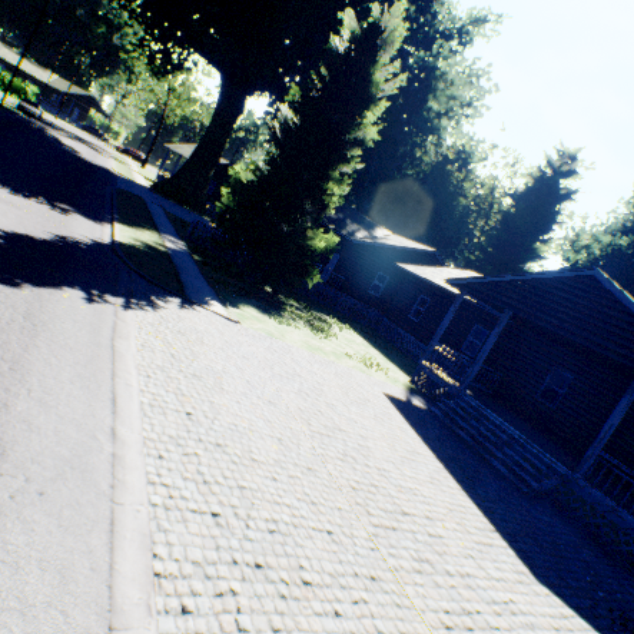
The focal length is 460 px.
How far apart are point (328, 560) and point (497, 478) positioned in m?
8.74

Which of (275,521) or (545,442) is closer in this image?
(275,521)

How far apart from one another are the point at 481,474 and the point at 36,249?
487 inches

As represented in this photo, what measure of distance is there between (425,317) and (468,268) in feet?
84.6

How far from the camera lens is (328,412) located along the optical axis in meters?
10.6

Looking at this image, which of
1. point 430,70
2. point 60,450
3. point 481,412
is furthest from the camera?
point 430,70

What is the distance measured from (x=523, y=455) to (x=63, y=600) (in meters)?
13.6

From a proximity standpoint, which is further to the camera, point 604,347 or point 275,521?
point 604,347

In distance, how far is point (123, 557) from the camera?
418cm

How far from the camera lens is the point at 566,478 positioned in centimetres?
1308

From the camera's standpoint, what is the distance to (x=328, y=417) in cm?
1032

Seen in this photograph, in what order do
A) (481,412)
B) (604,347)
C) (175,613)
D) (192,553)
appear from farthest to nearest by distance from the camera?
(481,412) → (604,347) → (192,553) → (175,613)

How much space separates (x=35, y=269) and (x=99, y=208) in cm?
1172

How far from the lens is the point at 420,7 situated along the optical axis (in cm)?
4337

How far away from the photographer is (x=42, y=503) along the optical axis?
4.28 metres

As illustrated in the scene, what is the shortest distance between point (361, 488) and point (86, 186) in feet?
73.6

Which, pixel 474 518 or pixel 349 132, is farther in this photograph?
pixel 349 132

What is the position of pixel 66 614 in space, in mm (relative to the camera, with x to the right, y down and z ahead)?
(-1836, 2182, 3492)

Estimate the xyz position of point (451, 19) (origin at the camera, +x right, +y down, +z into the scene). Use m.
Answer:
(14.04, -31.02, 46.30)

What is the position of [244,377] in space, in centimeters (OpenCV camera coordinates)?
(-154, 126, 983)

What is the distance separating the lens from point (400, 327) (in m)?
28.7

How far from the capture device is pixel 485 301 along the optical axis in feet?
60.1

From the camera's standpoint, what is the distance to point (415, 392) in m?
18.0
